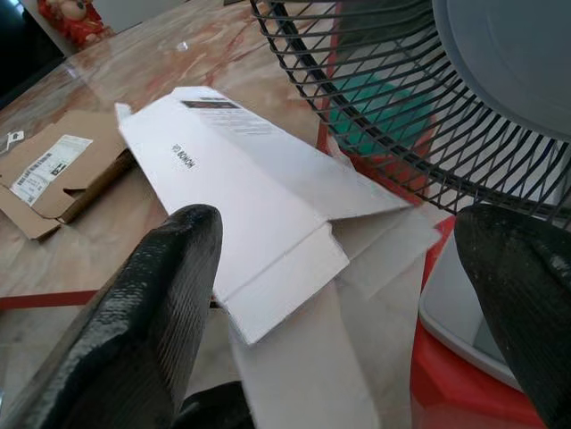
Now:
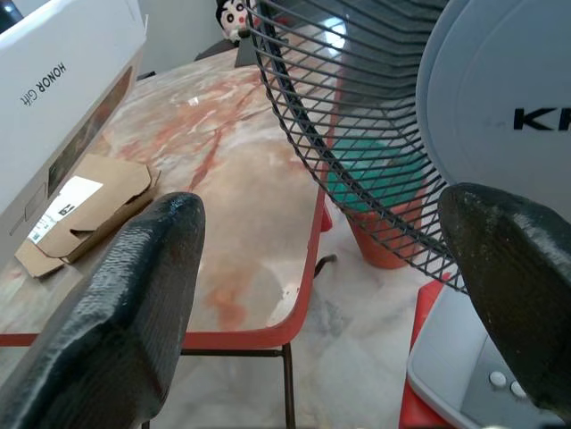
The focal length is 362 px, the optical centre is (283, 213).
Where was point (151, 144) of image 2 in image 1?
[141, 95]
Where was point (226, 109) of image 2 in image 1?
[216, 51]
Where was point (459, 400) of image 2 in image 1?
[473, 335]
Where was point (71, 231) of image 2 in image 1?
[65, 190]
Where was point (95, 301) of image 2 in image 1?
on the gripper
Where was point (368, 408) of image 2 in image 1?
[380, 348]
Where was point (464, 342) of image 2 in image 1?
hidden
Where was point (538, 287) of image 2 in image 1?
on the gripper
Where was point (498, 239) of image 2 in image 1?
on the gripper
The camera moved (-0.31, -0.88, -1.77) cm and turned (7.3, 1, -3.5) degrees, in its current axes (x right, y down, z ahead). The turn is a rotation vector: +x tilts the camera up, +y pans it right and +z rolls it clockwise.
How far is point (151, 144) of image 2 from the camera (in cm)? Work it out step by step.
Match in image 1: (141, 95)
Lens distortion: small
Corrected for the turn = (141, 95) rotated by (-7.3, -1, 3.5) degrees = (145, 135)
Shift in y = 135 - 144 = -9 px, too small to triangulate
Estimated depth ≈ 50.6 cm
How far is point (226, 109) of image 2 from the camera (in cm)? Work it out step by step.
Match in image 1: (216, 51)
Lens distortion: small
Corrected for the turn = (216, 51) rotated by (-7.3, -1, 3.5) degrees = (221, 99)
Shift in y = 99 - 109 = -10 px
Pixels from centre = 99 - 213 = -114 px
Depth = (focal length × move down - pixels from centre × move ahead) / shift = (362 × (-0.88) - (-114) × (-1.77)) / (-10) = (-318.56 - 201.78) / (-10) = -520.34 / (-10) = 52.0 cm
